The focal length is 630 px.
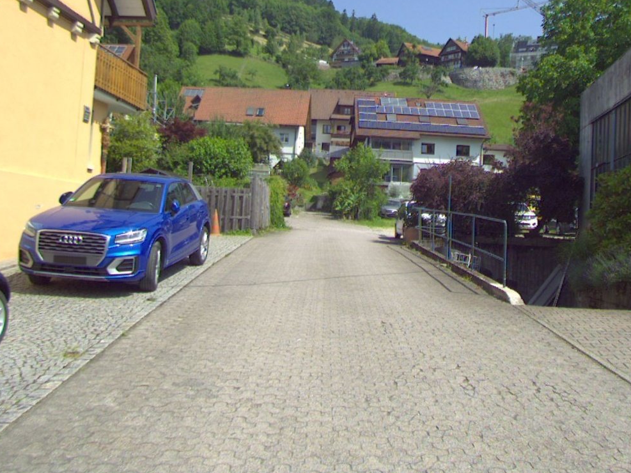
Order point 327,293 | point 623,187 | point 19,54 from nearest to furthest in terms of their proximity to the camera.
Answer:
point 327,293 → point 19,54 → point 623,187

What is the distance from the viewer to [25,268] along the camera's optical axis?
818cm

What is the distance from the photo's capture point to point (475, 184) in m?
19.7

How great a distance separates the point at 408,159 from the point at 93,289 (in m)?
61.7

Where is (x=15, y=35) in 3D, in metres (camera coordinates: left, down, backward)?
(4.88, -3.15, -10.20)

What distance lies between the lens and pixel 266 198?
23297 mm

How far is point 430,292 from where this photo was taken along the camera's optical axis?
9210 mm

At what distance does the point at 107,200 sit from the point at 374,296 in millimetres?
4745

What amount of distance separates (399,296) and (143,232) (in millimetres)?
3524

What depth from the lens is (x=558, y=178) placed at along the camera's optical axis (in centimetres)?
1831

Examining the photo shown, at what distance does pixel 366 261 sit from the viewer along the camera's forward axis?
1294cm

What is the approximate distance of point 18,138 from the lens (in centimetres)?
1046

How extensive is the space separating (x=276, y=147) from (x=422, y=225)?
153 ft

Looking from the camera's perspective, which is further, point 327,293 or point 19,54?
point 19,54

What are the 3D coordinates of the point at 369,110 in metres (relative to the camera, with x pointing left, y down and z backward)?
(-6.22, -13.95, -72.44)

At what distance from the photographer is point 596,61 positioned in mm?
43552

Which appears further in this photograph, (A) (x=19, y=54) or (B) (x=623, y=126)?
(B) (x=623, y=126)

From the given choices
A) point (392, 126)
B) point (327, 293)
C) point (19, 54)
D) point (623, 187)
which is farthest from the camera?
point (392, 126)

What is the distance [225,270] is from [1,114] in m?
4.29

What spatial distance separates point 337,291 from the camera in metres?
9.27

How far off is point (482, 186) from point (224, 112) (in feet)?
196

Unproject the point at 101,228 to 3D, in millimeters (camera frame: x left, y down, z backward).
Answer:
(2706, -101, -8084)

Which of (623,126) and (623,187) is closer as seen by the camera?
(623,187)
